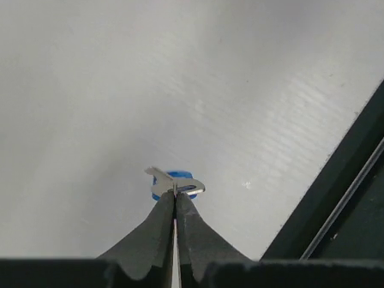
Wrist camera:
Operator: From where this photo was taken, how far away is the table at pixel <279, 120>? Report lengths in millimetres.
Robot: 250
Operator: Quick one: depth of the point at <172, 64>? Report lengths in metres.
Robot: 0.238
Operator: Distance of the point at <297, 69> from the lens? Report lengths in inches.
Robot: 9.7
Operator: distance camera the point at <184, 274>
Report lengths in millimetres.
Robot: 40
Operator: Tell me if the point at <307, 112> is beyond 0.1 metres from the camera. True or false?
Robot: true
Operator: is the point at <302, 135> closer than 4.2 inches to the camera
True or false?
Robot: false
